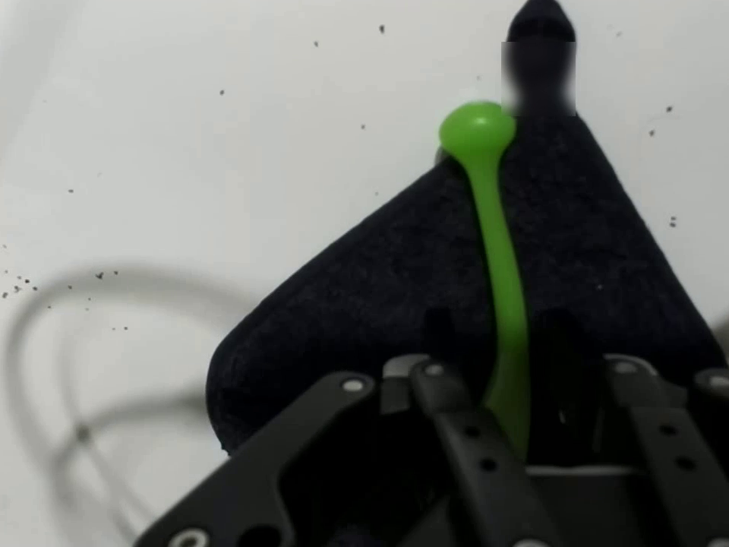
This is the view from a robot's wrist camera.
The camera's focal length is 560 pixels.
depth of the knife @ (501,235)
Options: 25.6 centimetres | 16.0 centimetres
16.0 centimetres
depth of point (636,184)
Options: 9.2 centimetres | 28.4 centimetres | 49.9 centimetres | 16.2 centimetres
16.2 centimetres
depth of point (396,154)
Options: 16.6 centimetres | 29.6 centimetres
16.6 centimetres
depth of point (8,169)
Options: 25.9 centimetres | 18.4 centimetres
18.4 centimetres
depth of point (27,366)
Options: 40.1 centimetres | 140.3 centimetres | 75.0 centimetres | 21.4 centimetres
21.4 centimetres
